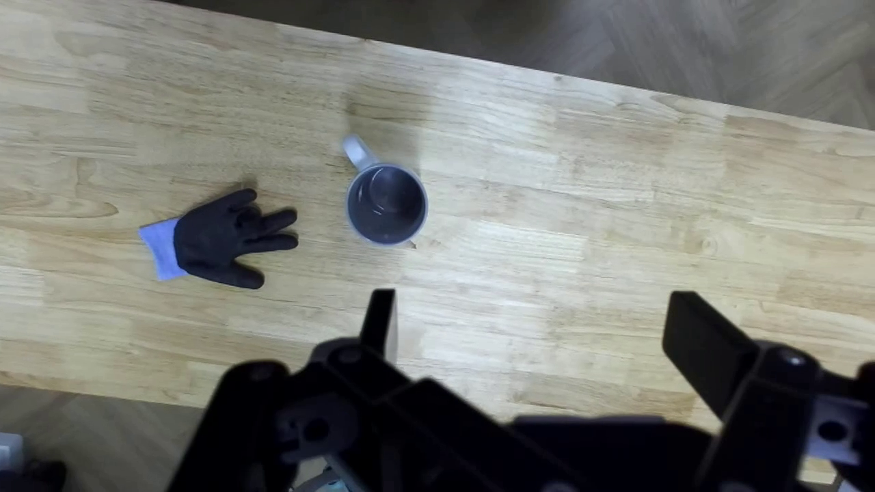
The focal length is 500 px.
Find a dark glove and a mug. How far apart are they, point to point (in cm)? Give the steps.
Dark glove: at (219, 239), depth ≈ 61.5 cm
Mug: at (386, 202), depth ≈ 61.2 cm
Offset across the image ≈ 21.1 cm
Depth offset = 61.5 - 61.2 = 0.3 cm
Straight-line distance = √(offset across the image² + depth offset²) = √(21.1² + 0.3²) = 21.1 cm
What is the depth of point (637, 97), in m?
0.606
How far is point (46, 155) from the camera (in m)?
0.596
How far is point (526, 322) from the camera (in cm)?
68.1
